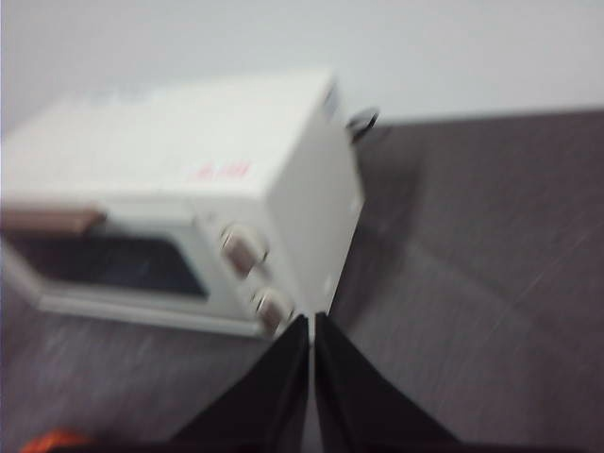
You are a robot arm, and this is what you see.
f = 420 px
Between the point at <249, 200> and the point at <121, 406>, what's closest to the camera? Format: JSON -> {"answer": "point at <249, 200>"}
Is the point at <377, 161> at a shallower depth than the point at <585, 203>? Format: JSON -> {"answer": false}
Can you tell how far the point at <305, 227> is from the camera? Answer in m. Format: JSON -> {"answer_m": 0.33}
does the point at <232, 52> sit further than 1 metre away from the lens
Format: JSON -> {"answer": false}
